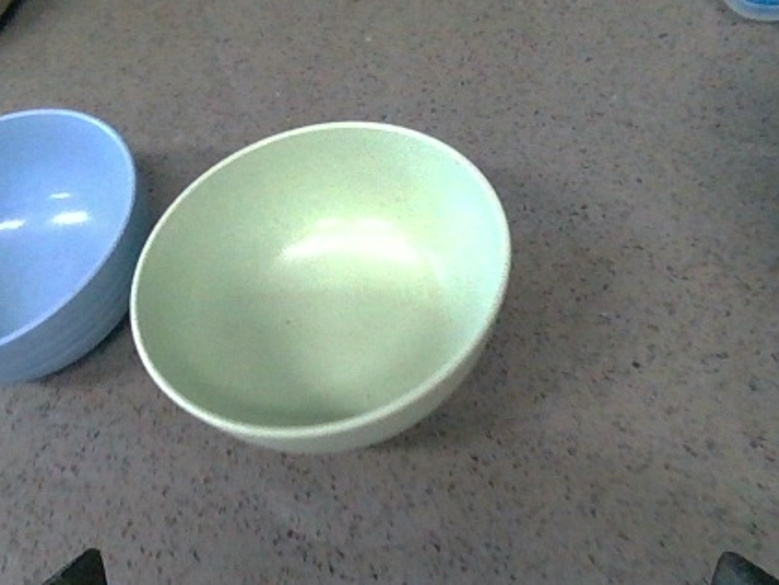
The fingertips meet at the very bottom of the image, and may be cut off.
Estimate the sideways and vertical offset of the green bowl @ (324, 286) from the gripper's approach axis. left by 1.2 centimetres, then down by 4.0 centimetres
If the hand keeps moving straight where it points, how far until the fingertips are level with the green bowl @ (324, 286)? 21.2 centimetres
